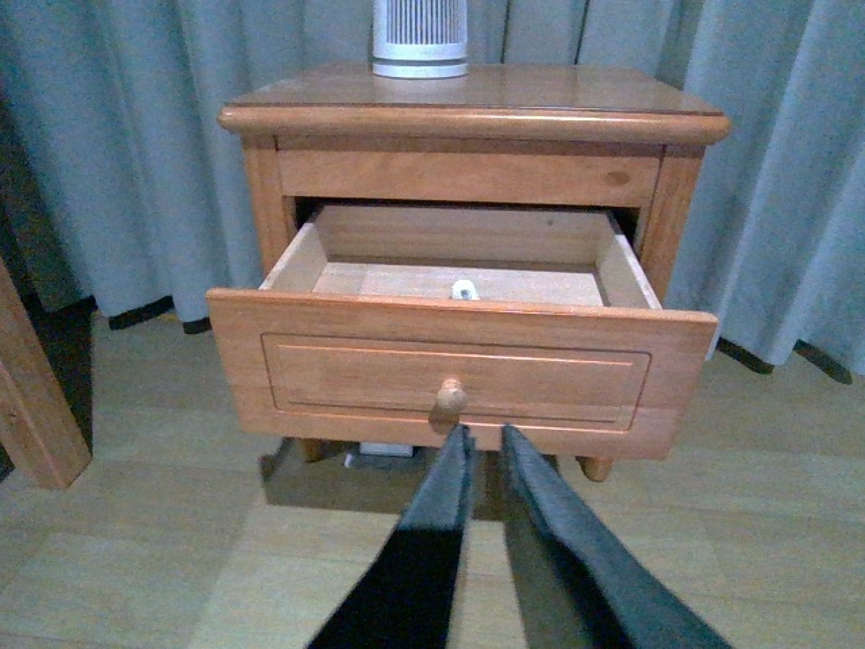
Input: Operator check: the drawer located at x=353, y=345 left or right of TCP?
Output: Going by the photo, left.
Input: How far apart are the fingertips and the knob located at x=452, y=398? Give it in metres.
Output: 0.314 metres in a straight line.
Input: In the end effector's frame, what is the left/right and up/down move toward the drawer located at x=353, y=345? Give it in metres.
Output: You'd move 0.069 metres left and 0.147 metres down.
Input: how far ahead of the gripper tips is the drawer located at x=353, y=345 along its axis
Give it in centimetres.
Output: Approximately 27.7 centimetres.
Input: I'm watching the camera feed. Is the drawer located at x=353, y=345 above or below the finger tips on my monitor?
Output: The drawer located at x=353, y=345 appears above the finger tips in the image.
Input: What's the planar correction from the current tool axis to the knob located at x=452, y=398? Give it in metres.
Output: Shift 0.007 metres right and 0.181 metres down.
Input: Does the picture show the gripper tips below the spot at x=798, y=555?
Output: No.
